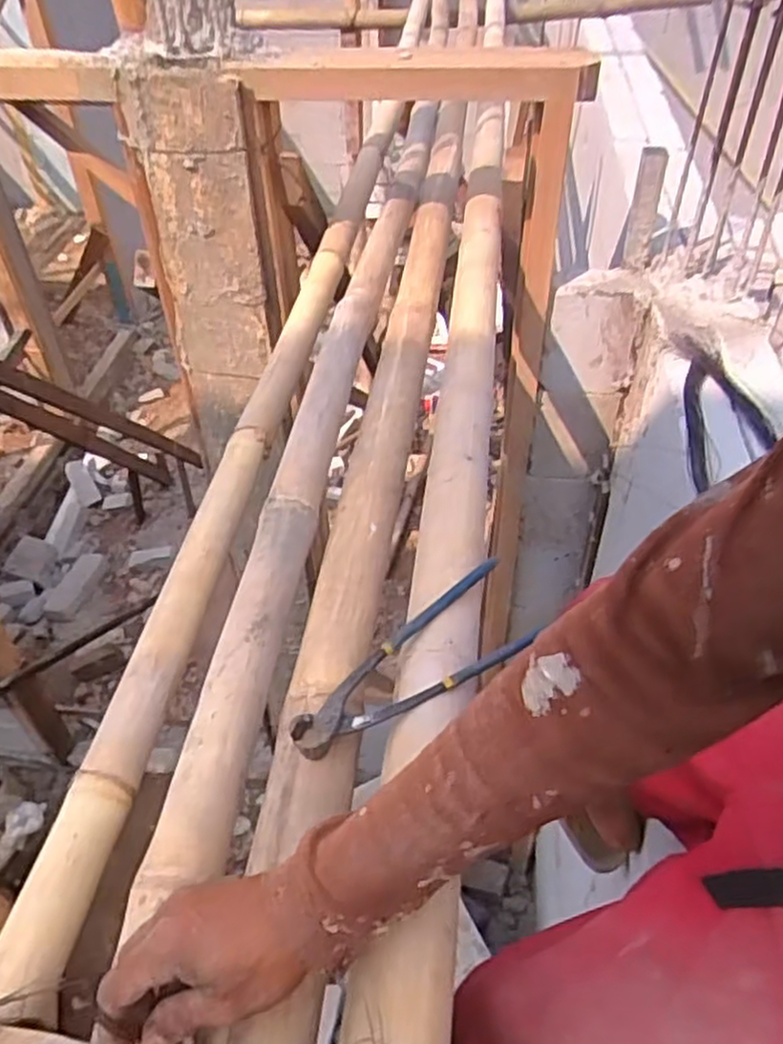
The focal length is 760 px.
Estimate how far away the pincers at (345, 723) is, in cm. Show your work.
Endpoints: (493, 558), (305, 757)
True size ≈ 21.2 cm
Size in pixels = sqrt((493 - 305)^2 + (757 - 558)^2) = 274 px
Depth = focal length * true size / size in pixels = 760 * 21.2 / 274 = 58.8 cm
